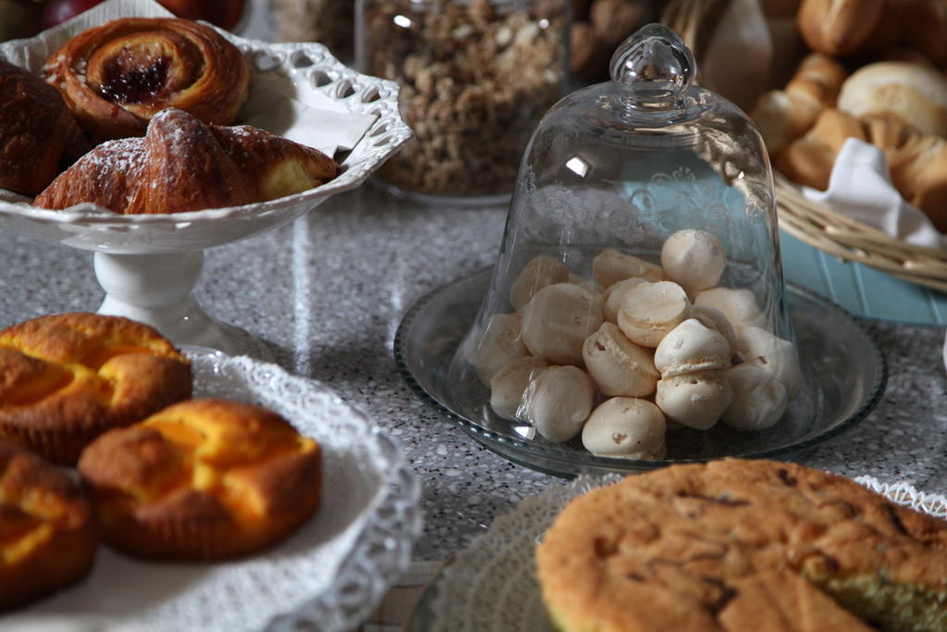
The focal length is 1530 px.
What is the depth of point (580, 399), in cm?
77.2
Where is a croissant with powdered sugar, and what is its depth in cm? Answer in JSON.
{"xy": [188, 168], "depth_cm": 75.6}
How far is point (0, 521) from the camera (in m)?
0.60
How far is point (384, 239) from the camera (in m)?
1.06
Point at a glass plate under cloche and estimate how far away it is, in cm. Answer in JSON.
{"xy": [804, 429], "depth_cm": 80.0}
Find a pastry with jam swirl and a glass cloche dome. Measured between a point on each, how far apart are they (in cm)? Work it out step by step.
Pastry with jam swirl: pixel (147, 75), depth ~ 86.5 cm
Glass cloche dome: pixel (637, 275), depth ~ 81.2 cm
Offset across the image ~ 29.4 cm
Depth offset = 86.5 - 81.2 = 5.3 cm
Distance = sqrt(offset across the image**2 + depth offset**2) = sqrt(29.4**2 + 5.3**2) = 29.9 cm
